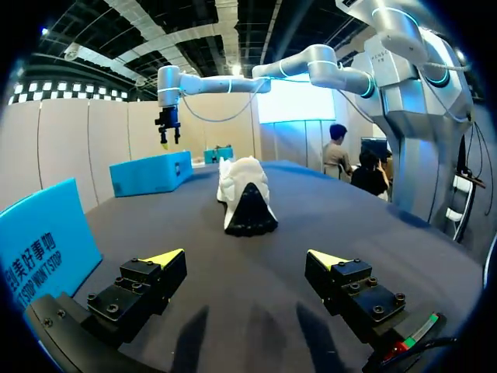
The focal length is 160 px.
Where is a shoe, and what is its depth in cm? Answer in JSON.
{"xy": [242, 189], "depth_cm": 25.0}
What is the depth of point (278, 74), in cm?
64.0
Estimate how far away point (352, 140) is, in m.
2.21
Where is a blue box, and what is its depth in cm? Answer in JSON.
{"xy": [213, 155], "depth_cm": 189.6}
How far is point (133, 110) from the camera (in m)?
2.00
